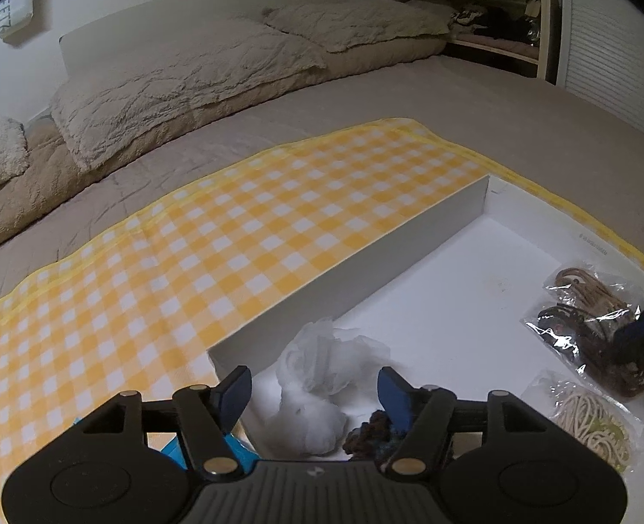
point column 534, row 189 depth from viewpoint: 14.6 in
point column 95, row 257 depth from viewpoint: 13.2 in
point column 180, row 518 depth from viewpoint: 1.5 in
point column 231, row 48 depth from viewpoint: 27.2 in
